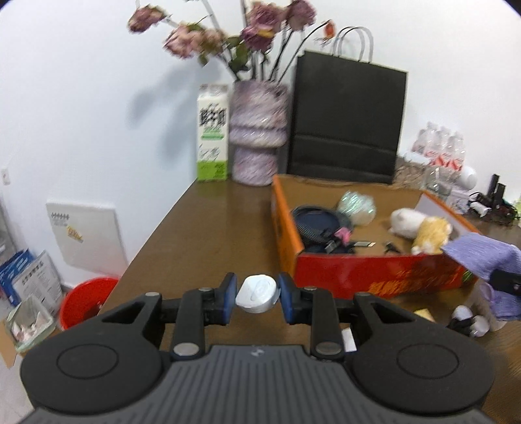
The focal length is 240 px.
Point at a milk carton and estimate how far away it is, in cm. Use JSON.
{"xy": [212, 100], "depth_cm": 49.7}
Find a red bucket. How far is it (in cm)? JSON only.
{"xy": [85, 299], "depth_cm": 79.6}
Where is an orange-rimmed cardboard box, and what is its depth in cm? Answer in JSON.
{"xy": [387, 276], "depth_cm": 23.0}
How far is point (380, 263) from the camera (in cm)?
21.9
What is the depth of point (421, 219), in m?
0.354
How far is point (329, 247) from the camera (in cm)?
25.9
